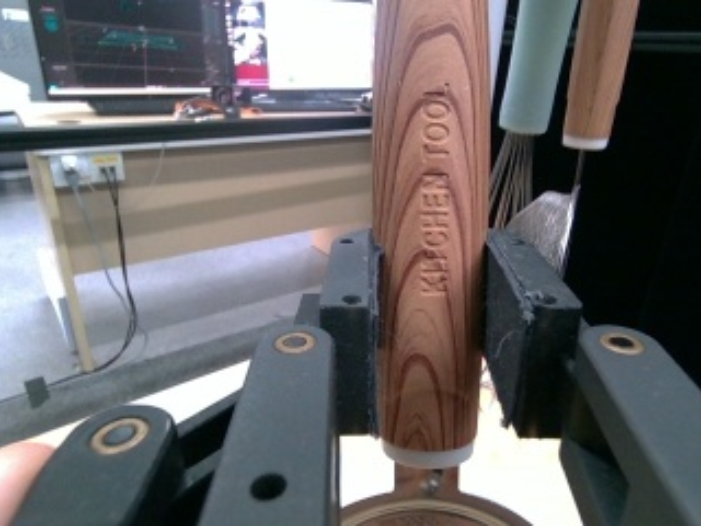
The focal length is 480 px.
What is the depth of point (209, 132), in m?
1.085
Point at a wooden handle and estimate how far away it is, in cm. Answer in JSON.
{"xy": [594, 82], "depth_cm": 17.1}
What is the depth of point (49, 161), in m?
1.211
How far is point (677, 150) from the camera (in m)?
1.086
